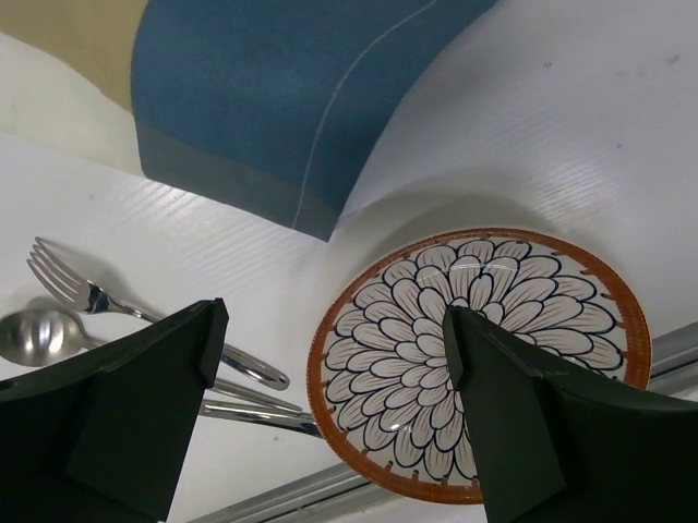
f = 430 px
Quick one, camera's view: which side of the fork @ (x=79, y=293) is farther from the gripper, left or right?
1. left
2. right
1.
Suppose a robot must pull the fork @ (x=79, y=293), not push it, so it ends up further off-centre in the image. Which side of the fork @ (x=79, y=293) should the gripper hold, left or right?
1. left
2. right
1.
